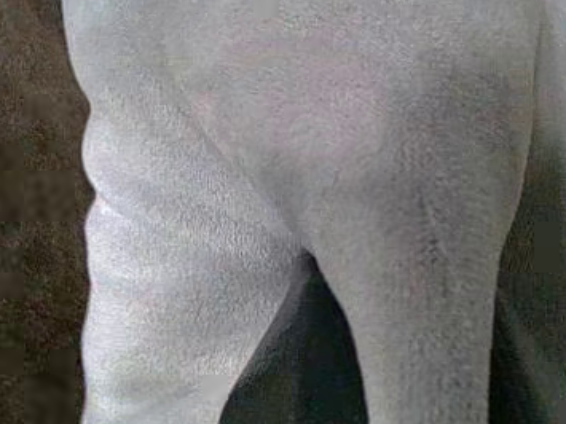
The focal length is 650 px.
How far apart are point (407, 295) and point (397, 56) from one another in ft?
0.09

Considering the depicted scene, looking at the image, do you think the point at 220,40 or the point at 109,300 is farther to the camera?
the point at 109,300

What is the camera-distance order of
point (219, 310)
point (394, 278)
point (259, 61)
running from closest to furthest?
point (394, 278) < point (259, 61) < point (219, 310)

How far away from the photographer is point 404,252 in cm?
6.2

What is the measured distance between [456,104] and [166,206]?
2.26 inches

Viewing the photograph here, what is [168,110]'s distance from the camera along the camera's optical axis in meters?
0.11

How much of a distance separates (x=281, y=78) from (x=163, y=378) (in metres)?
0.06

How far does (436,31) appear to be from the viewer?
7.7cm

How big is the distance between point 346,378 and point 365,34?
4.0cm

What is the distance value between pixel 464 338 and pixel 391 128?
22 millimetres

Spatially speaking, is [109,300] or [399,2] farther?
[109,300]

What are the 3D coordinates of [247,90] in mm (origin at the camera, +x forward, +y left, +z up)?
(82, 4, 15)

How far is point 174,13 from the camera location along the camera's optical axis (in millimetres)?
101

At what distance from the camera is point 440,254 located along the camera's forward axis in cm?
6.2

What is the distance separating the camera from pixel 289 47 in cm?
7.9

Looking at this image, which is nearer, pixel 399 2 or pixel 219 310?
pixel 399 2

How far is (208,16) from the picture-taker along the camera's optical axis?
93 mm

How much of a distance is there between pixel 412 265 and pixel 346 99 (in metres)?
0.02

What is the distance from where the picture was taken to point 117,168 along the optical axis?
12.0 cm

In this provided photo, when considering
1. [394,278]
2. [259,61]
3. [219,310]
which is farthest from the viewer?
[219,310]

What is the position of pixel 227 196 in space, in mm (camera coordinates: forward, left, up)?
(101, 8, 2)

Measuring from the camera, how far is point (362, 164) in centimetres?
6.5

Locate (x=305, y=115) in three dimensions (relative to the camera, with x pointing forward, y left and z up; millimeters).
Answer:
(73, -3, 11)
